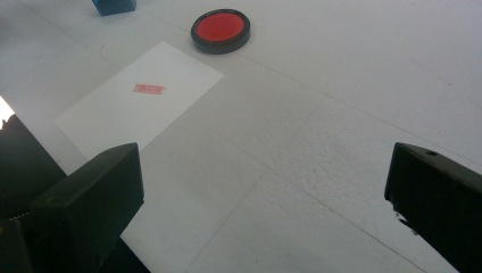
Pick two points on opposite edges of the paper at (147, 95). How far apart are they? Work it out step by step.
Physical span ≈ 14.5 cm
Edge pixels: (80, 148), (195, 59)
Apparent span = √((195 − 80)² + (148 − 59)²) = 145 px
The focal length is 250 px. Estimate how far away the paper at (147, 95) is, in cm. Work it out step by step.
Depth = focal length × physical span ÷ apparent span = 250 × 14.5 ÷ 145 = 25.0 cm
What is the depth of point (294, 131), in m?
0.210
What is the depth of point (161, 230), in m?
0.177
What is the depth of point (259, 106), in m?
0.229
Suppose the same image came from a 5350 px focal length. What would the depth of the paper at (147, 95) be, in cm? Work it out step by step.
Depth = focal length × physical span ÷ apparent span = 5350 × 14.5 ÷ 145 = 535.0 cm
